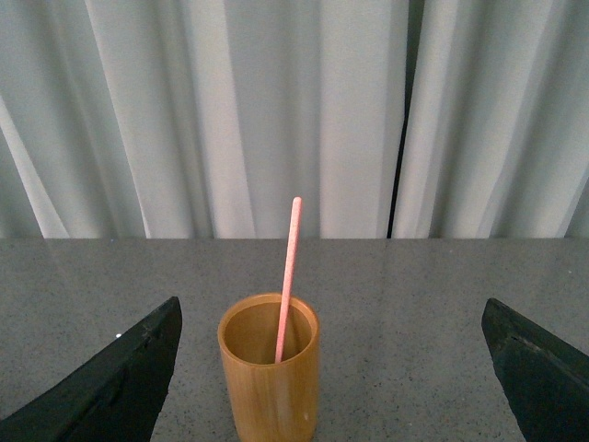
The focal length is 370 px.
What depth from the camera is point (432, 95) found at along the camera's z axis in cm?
53.0

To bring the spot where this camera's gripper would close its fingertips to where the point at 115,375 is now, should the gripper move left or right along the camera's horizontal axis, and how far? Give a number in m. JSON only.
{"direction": "left", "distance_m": 0.043}

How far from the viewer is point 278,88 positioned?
538mm

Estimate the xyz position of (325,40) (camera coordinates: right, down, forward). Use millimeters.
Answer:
(41, -253, 496)

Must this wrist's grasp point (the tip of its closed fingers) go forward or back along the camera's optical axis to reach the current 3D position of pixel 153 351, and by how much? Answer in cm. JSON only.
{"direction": "back", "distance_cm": 1.8}

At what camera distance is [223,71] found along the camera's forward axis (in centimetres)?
51.1

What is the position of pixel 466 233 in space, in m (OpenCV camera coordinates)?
(0.315, 0.014, 0.672)

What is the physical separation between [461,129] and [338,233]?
27.1cm

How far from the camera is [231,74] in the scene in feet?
1.675

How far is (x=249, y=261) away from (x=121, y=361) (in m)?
0.545

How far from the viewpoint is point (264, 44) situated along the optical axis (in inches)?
19.67

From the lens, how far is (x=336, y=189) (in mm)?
622

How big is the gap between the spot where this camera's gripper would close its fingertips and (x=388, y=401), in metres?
0.330

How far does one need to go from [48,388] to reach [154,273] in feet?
0.728

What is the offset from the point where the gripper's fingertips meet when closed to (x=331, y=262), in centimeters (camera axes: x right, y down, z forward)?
(5.3, 3.9, 50.6)

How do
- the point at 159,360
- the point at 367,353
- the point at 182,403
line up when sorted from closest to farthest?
1. the point at 159,360
2. the point at 182,403
3. the point at 367,353

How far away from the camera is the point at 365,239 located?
0.674 m

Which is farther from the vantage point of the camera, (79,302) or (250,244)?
(250,244)

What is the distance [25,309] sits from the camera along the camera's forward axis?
0.515 meters

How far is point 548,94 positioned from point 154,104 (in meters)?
0.613

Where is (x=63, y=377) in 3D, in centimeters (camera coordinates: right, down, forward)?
(-26.3, 17.2, 41.1)

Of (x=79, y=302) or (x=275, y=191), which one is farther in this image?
(x=275, y=191)

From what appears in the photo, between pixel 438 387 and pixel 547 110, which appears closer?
pixel 438 387

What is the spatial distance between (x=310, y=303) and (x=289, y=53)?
35.5cm

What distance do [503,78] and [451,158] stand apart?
5.70 inches

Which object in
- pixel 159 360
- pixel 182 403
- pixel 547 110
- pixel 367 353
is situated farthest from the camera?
pixel 547 110

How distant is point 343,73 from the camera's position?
0.515 metres
